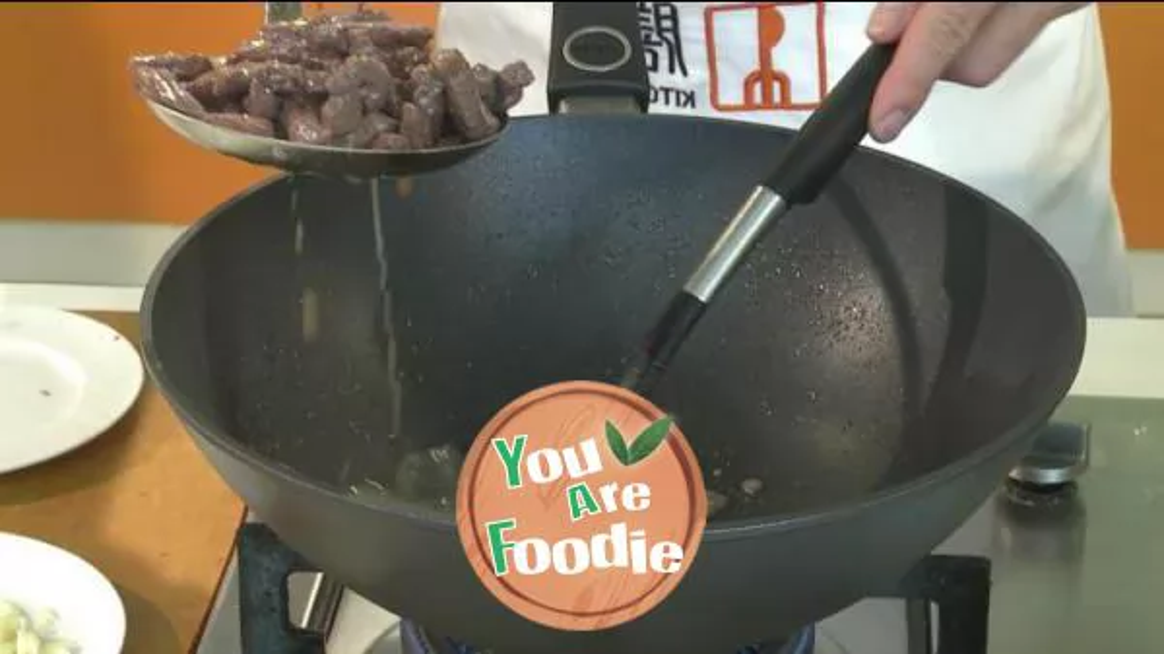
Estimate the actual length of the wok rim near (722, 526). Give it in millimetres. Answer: It's about 292mm long.
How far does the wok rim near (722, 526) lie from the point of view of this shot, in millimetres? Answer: 665mm from the camera.
